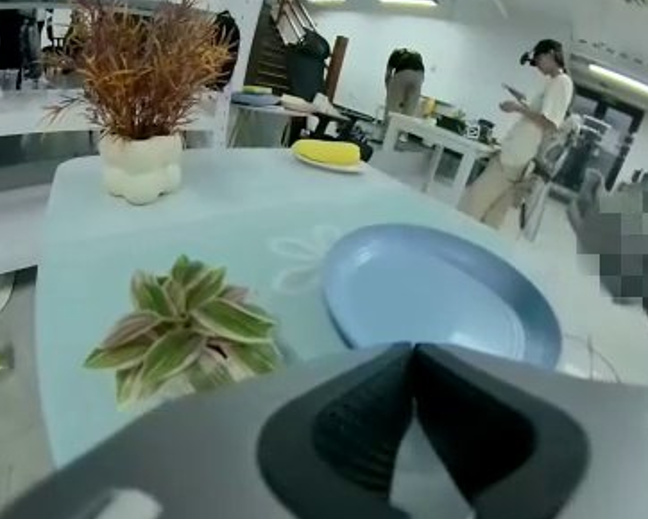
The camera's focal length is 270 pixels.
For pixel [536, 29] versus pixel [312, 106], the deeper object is pixel [536, 29].
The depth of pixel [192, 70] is 0.26 m.
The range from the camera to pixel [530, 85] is 2.51 m.
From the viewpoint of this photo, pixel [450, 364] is 0.09 m away.
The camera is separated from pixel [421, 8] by 3.07 m.
